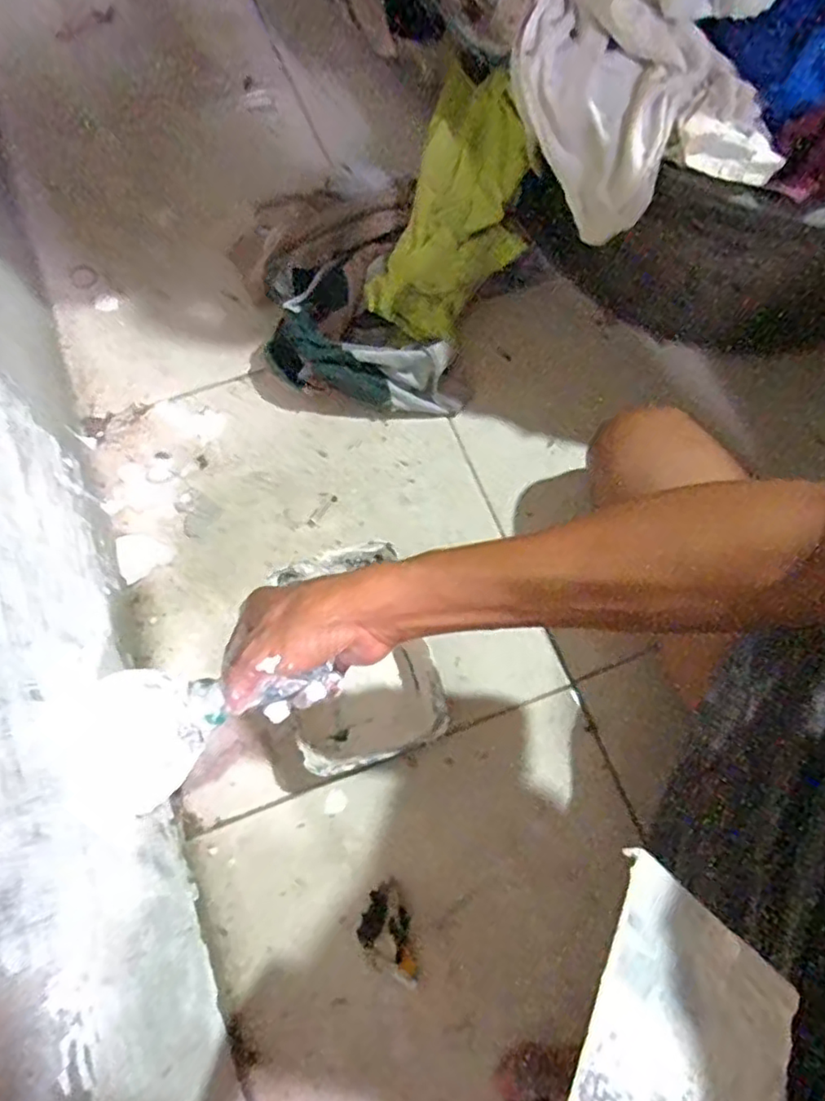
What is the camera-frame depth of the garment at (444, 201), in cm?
60.6
